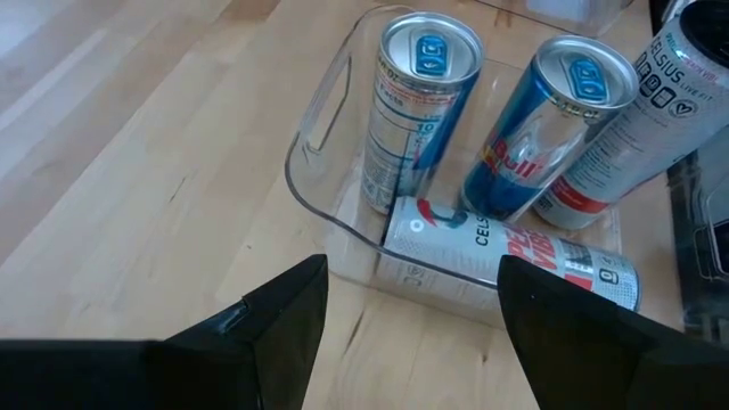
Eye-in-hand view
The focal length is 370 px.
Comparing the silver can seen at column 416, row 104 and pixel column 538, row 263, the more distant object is pixel column 538, row 263.
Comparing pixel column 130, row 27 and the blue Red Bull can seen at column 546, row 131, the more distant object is pixel column 130, row 27.
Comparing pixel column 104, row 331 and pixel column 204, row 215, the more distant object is pixel column 204, row 215.
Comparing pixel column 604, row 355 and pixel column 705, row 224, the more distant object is pixel column 705, row 224.
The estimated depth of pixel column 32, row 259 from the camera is 25.8 cm.
